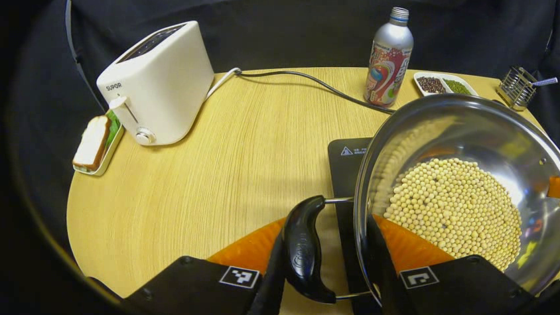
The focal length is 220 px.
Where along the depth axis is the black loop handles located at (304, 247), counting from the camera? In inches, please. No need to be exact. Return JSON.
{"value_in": 4}
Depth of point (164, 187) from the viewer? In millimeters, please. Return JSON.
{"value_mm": 282}
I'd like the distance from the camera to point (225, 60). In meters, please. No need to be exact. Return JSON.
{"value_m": 0.48}
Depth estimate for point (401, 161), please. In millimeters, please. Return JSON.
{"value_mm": 172}
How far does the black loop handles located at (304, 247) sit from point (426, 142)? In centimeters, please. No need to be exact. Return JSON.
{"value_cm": 16}
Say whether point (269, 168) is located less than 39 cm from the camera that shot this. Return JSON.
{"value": true}
